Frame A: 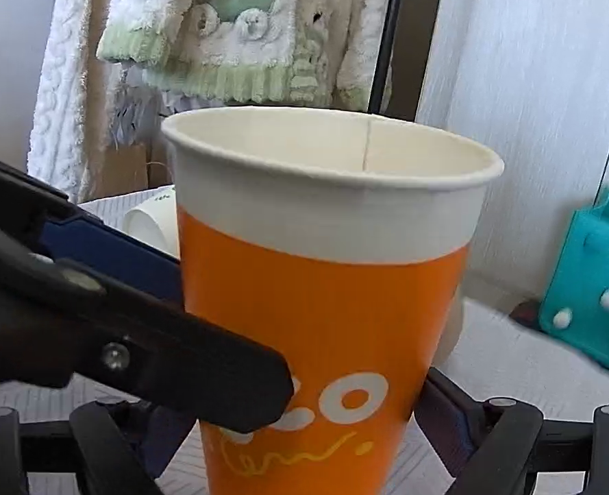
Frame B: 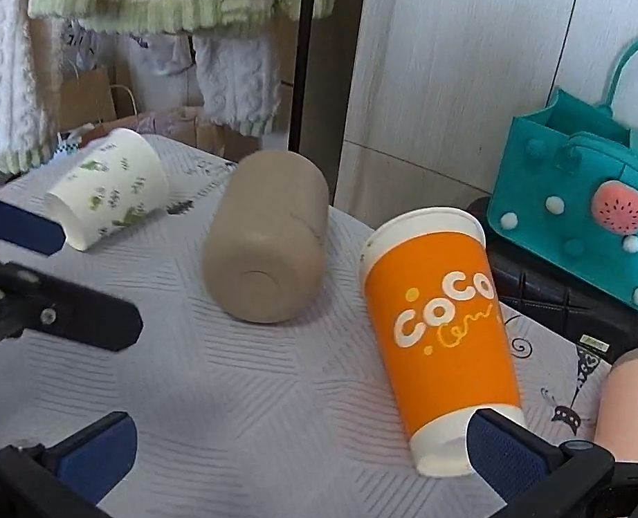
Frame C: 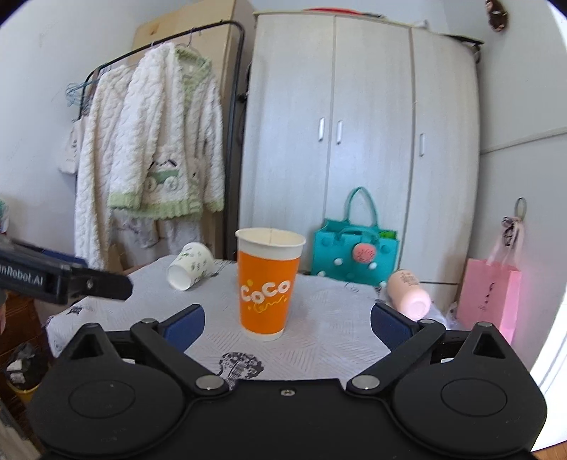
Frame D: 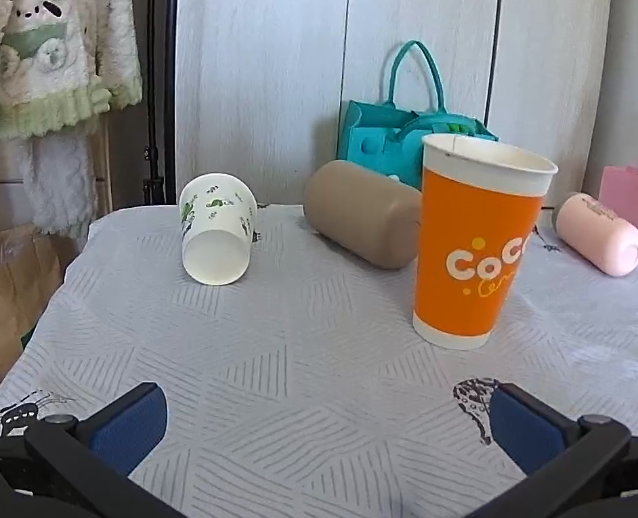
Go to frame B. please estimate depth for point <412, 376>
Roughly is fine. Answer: That's 252 millimetres.
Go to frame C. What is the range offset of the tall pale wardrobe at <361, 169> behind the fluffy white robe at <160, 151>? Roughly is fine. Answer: 264 millimetres behind.
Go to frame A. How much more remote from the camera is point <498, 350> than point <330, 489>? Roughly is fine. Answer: Roughly 205 millimetres.
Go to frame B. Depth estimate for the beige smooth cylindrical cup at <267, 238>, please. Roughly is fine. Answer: It's about 287 millimetres away.
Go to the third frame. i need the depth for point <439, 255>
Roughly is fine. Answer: Estimated at 1046 millimetres.
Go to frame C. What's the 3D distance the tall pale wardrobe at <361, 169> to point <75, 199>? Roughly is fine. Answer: Just about 1535 millimetres.
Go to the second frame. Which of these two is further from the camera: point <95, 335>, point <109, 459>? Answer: I think point <95, 335>.
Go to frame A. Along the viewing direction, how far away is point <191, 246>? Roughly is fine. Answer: It's about 99 millimetres away.
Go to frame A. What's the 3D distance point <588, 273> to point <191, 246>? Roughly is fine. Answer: 659 millimetres or so.
